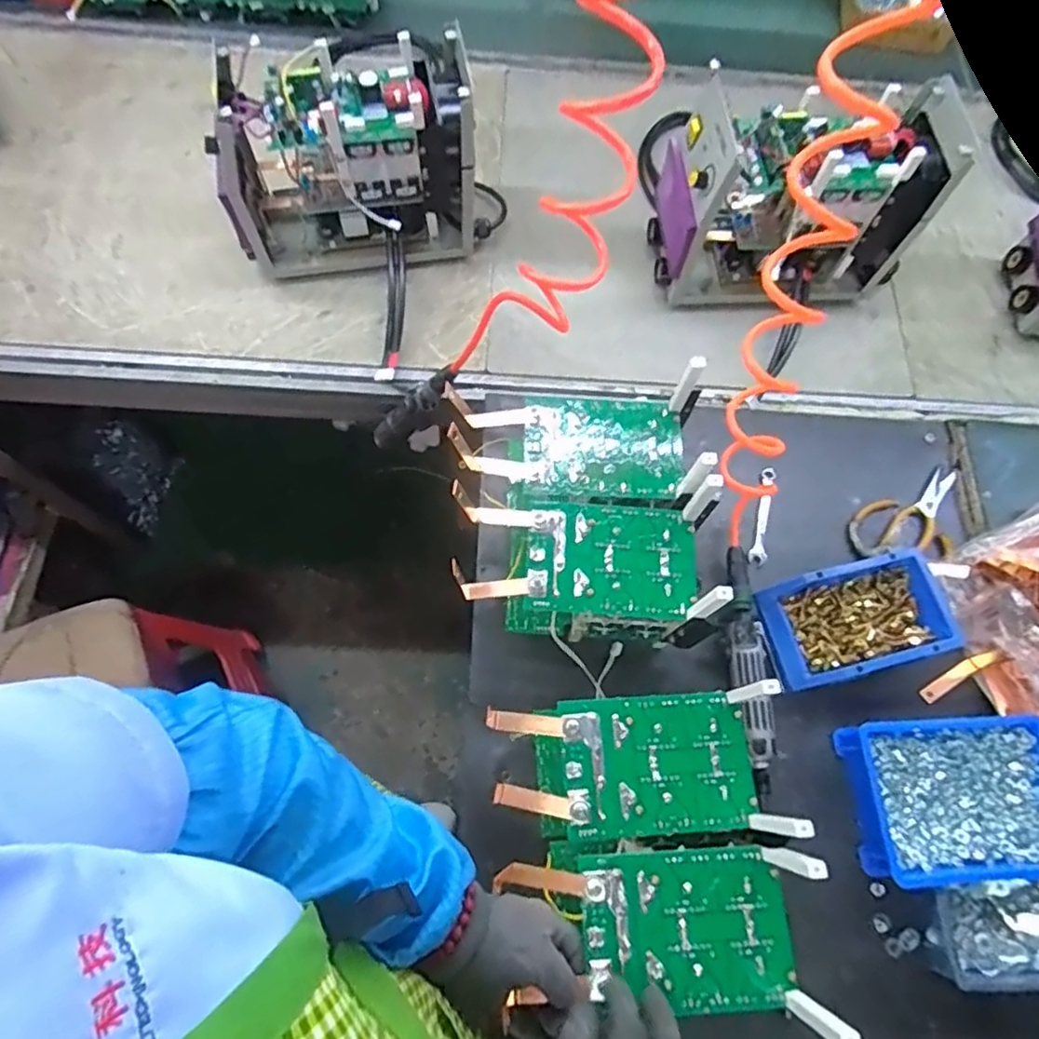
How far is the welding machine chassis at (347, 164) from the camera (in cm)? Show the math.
Edges: (203, 149), (474, 115)
Physical size ≈ 35.4 cm
Size in pixels = sqrt((474 - 203)^2 + (149 - 115)^2) = 273 px
Focal length ≈ 630 px
Distance = focal length * physical size / size in pixels = 630 * 35.4 / 273 = 81.7 cm
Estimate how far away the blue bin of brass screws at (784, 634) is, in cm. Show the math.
Edges: (767, 646), (945, 594)
Physical size ≈ 20.5 cm
Size in pixels = sqrt((945 - 767)^2 + (646 - 594)^2) = 185 px
Distance = focal length * physical size / size in pixels = 630 * 20.5 / 185 = 69.8 cm
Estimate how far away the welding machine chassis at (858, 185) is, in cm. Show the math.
Edges: (638, 162), (974, 162)
Physical size ≈ 44.0 cm
Size in pixels = 974 - 638 = 336 px
Distance = focal length * physical size / size in pixels = 630 * 44.0 / 336 = 82.5 cm
